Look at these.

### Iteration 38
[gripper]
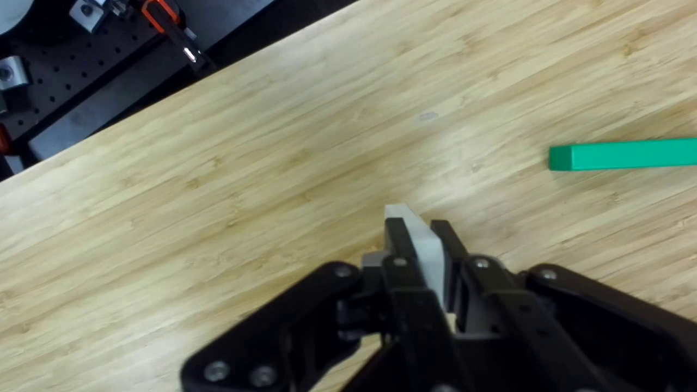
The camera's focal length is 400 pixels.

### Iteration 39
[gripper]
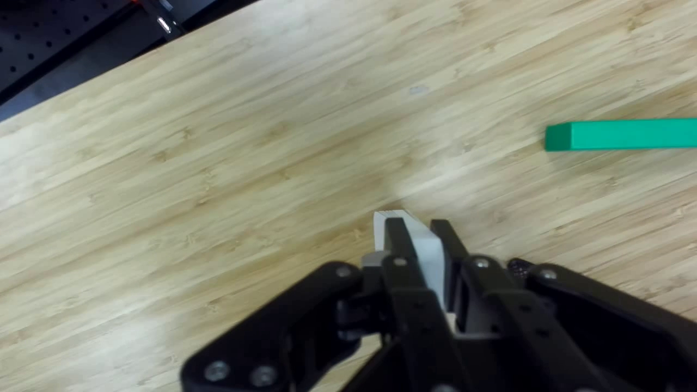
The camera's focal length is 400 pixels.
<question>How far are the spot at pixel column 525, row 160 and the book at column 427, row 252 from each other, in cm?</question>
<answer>about 12.3 centimeters</answer>
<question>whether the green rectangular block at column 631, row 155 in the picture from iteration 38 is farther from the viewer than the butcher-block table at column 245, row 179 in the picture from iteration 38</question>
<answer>no</answer>
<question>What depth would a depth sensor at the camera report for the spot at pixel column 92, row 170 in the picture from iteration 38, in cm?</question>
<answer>about 27.7 centimeters</answer>
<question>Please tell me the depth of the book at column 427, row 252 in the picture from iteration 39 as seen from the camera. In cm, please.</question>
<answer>about 15.2 centimeters</answer>
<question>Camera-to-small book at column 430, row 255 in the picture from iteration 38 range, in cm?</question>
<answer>about 14.9 centimeters</answer>
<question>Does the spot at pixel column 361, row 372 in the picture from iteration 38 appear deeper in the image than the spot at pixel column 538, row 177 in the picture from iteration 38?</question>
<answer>no</answer>
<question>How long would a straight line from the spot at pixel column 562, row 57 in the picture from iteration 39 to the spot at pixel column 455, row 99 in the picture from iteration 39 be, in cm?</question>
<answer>about 6.6 centimeters</answer>
